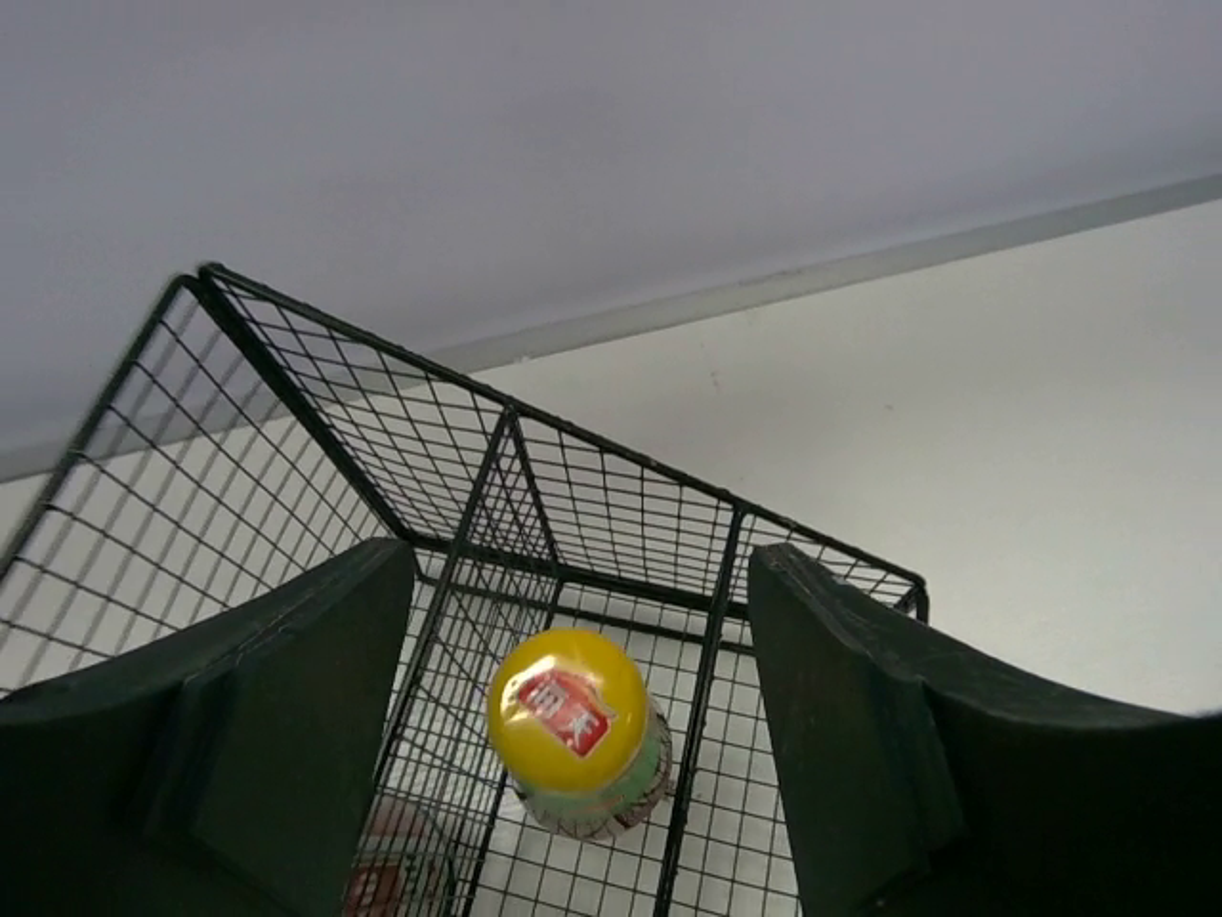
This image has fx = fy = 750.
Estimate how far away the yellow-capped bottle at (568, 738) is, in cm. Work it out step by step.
Physical span ≈ 3.2 cm
Endpoints: (508, 770), (648, 696)
Span in pixels = sqrt((648 - 508)^2 + (770 - 696)^2) = 158 px
Depth = focal length * physical span / span in pixels = 750 * 3.2 / 158 = 15.2 cm
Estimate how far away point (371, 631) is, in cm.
12.6
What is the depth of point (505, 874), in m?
0.332
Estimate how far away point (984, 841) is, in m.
0.059
